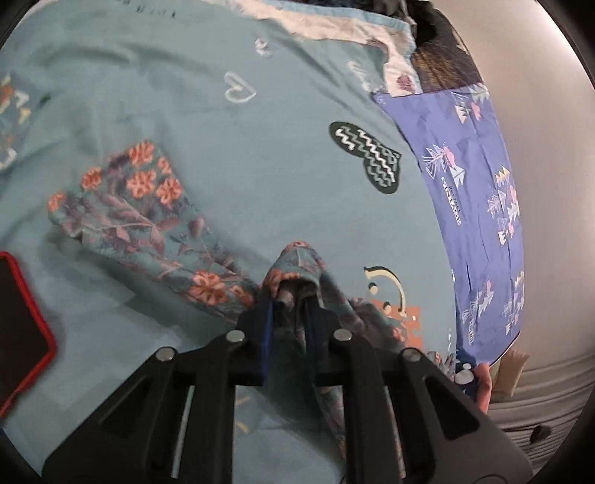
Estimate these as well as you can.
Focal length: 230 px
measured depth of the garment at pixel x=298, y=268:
11.6 cm
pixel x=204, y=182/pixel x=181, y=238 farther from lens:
Pixel x=204, y=182
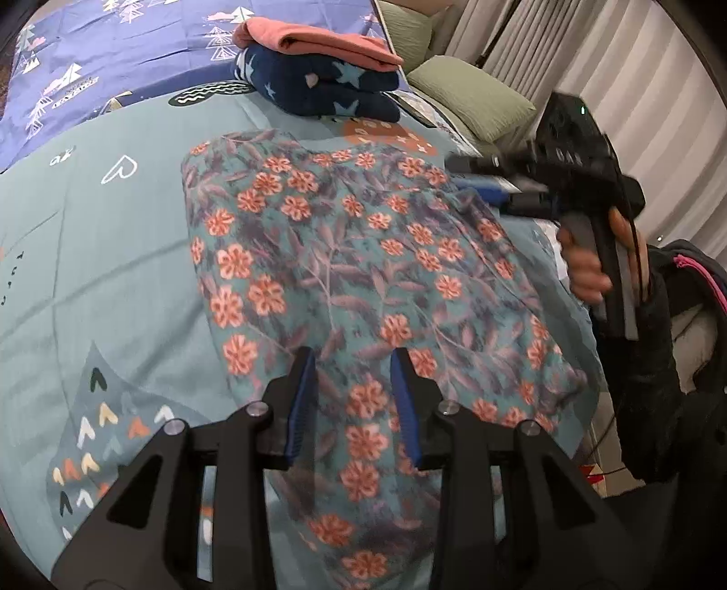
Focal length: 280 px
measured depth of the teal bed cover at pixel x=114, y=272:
13.6 cm
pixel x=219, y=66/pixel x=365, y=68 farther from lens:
Pixel x=219, y=66
